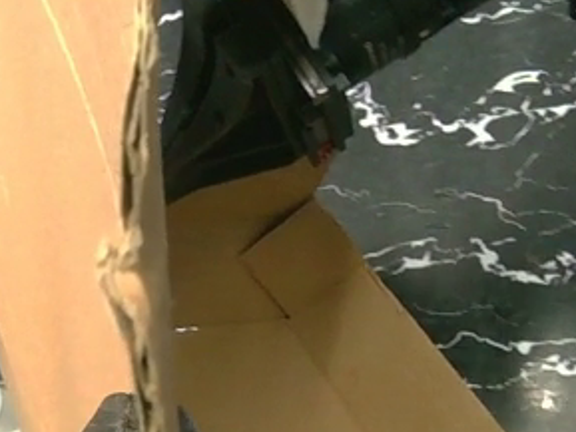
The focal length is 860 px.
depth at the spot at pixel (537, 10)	0.567m
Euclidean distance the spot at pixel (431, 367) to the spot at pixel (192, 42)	0.208m
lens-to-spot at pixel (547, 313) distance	0.468m
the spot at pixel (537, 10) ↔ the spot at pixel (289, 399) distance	0.289m
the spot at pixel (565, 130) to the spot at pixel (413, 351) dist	0.160m
